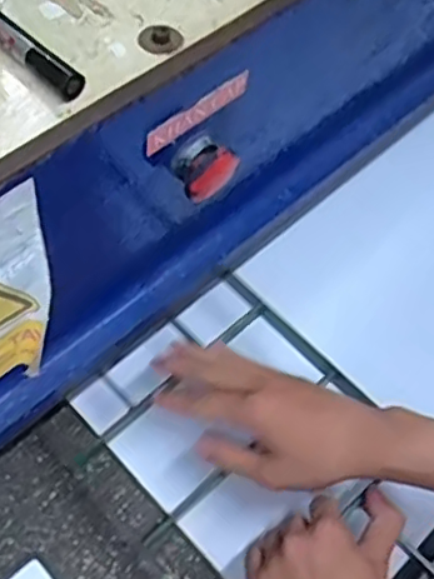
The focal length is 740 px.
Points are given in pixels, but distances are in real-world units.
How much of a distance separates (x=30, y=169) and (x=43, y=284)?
90mm

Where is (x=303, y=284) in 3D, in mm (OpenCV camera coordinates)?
(145, -9, 1264)

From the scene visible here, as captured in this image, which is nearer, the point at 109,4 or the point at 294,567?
the point at 109,4

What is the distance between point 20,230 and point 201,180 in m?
0.118

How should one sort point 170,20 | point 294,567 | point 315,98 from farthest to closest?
point 315,98 > point 294,567 > point 170,20

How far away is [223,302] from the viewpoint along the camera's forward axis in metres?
0.685

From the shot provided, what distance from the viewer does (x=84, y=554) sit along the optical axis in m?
0.572

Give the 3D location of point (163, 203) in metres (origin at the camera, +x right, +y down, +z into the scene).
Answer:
(-0.035, -0.056, 0.478)

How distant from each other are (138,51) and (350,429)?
0.282m

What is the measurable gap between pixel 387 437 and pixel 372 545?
2.97 inches

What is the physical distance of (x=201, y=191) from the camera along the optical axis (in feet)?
1.477

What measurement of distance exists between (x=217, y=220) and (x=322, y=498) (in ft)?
0.709

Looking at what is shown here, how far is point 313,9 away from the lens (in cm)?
44.1

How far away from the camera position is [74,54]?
15.64 inches

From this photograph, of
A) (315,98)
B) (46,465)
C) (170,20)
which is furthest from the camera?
(46,465)

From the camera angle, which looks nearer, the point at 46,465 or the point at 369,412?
the point at 369,412

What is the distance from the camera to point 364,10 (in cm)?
49.8

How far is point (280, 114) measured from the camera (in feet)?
1.698

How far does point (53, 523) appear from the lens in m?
0.582

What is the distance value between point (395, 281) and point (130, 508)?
73.7 cm

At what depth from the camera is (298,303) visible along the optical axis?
1.273m

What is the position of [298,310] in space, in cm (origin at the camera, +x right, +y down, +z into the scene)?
(13.8, 3.6, 127.8)

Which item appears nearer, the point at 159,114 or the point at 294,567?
the point at 159,114
